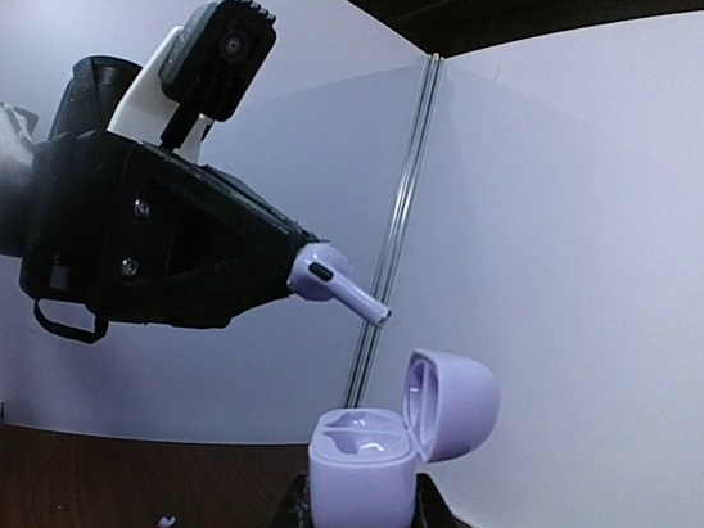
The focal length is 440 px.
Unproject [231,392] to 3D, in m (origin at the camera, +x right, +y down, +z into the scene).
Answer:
(-0.232, 0.248, 0.796)

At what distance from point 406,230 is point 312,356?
343 millimetres

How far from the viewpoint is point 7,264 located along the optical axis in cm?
53.4

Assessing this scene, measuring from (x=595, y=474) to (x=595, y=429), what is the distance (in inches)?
2.70

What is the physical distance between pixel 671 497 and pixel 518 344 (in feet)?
1.170

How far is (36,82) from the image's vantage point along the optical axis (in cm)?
51.7

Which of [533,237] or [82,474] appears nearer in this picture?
[82,474]

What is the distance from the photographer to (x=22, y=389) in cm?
55.8

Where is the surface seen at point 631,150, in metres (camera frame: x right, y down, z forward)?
(0.443, -0.179, 0.578)

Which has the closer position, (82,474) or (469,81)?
(82,474)

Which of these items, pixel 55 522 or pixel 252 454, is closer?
pixel 55 522

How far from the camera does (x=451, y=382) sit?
0.255ft

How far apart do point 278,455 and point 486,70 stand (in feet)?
2.965

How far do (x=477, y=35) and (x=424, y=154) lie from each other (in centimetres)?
253.4

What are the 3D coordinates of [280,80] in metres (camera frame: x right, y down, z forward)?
(-0.136, -0.349, 0.772)

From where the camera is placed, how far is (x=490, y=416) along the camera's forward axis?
0.078m

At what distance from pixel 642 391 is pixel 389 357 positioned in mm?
532

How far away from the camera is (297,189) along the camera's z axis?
826 millimetres

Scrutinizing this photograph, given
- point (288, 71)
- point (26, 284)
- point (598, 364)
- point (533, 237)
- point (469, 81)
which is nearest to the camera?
point (26, 284)

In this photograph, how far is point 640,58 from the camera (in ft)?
1.883

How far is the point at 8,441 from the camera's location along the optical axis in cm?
46.2

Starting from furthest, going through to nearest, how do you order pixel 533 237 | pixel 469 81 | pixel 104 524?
1. pixel 469 81
2. pixel 533 237
3. pixel 104 524

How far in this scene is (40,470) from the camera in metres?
0.438
